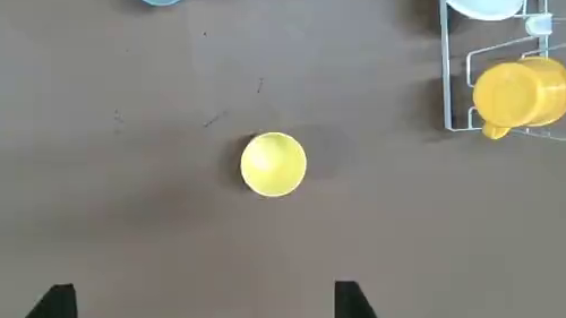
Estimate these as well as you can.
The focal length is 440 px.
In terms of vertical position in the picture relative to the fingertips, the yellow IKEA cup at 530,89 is further up.
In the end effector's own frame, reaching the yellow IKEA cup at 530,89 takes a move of 29.5cm to the right, 6.3cm up and 27.6cm forward.
